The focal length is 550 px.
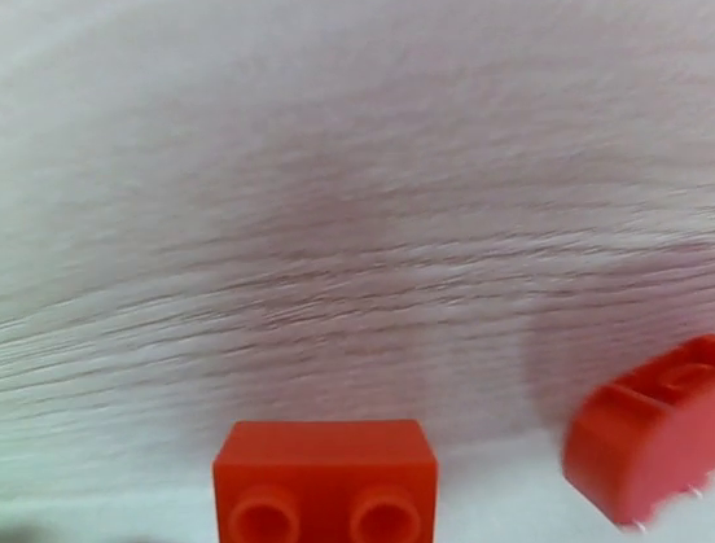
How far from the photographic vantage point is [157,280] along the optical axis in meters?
0.117

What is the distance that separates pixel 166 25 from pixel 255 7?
0.022 meters

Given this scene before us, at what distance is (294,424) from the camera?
0.297 feet

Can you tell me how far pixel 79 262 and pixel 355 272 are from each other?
6.5cm

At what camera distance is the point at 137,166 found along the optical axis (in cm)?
11.7

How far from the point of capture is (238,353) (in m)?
0.117

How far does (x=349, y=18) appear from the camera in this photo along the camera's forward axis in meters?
0.119

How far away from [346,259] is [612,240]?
0.063m

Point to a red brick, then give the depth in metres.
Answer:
(327, 484), 0.070 metres

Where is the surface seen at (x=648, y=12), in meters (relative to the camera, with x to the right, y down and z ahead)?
(0.082, -0.073, 0.120)

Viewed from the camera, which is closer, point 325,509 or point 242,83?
point 325,509

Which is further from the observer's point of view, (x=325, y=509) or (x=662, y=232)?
(x=662, y=232)

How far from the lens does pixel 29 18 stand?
0.384ft

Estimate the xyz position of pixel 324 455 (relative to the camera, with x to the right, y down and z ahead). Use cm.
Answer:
(-0.4, 2.6, 7.4)

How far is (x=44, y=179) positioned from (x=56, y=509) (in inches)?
3.35

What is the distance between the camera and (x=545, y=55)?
0.119 m

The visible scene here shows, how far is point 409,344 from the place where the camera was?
11.8 cm

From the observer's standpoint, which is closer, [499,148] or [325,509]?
[325,509]
